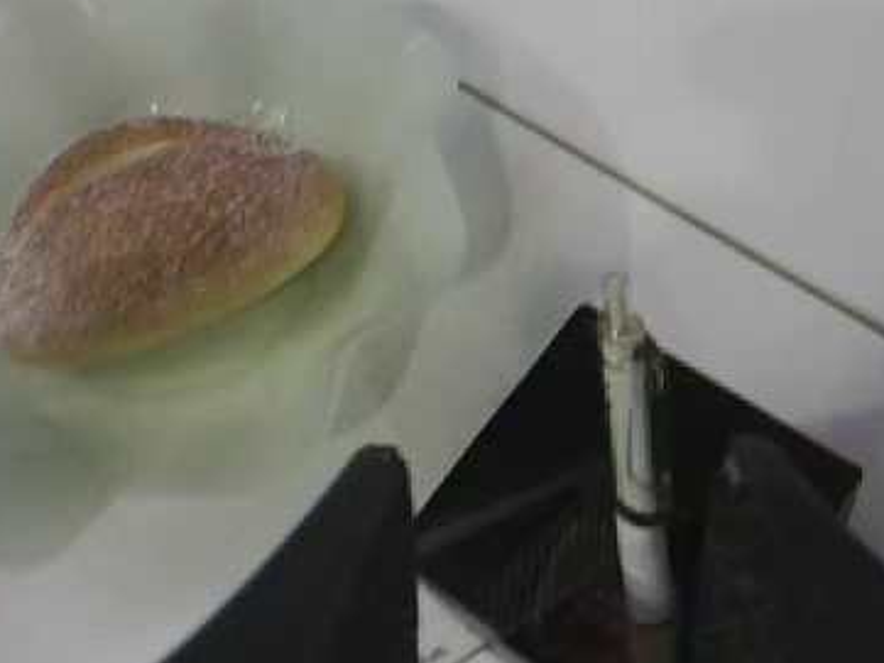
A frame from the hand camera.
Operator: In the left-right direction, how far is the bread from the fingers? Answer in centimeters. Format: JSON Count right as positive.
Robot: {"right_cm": -10.7}
